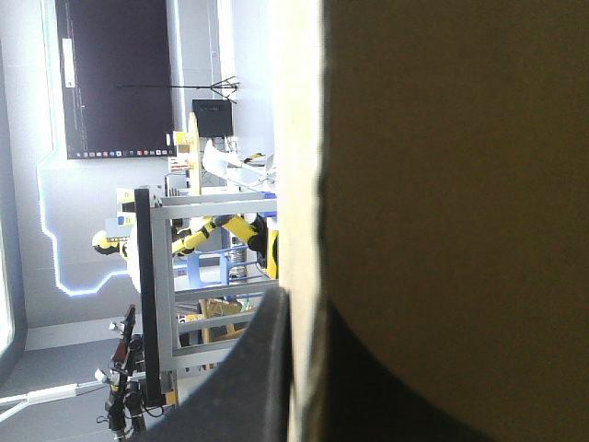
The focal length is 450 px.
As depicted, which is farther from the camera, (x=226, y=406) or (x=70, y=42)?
(x=70, y=42)

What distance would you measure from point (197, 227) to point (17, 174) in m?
2.747

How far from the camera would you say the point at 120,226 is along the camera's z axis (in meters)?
2.535

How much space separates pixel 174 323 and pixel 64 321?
14.118ft

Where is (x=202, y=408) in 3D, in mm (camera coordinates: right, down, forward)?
(-13, 31, 67)

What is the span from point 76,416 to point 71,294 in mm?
1734

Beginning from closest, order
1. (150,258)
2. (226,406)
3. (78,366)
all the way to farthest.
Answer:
(226,406), (150,258), (78,366)

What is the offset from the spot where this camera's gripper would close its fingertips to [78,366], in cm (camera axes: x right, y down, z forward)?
(-217.1, 168.6, 458.3)

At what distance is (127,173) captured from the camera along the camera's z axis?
17.430ft

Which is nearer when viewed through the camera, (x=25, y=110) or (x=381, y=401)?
(x=381, y=401)

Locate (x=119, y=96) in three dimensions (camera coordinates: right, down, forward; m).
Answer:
(-1.956, -1.164, 5.219)

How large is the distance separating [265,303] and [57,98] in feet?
18.829

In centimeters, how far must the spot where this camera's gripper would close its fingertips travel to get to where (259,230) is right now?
343.3

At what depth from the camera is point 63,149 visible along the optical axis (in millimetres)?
5186

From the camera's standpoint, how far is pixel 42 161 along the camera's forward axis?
5158 millimetres

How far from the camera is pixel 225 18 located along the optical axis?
517.9 cm

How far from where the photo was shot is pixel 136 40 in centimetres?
518.1

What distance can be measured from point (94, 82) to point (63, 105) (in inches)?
16.46

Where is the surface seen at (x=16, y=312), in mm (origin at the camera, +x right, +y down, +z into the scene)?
(-3036, 1265, 5084)

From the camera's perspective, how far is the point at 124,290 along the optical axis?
18.011 ft

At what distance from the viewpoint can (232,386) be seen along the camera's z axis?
73mm

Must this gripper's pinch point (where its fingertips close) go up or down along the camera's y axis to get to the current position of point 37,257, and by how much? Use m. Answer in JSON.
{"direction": "down", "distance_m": 0.647}

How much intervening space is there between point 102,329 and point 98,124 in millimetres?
2336

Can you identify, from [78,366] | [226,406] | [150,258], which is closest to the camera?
[226,406]

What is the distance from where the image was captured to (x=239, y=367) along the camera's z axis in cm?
7.9

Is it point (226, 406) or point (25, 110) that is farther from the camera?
point (25, 110)

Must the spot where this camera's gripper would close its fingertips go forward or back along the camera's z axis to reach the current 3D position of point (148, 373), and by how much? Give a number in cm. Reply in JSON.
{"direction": "forward", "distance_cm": 167.4}
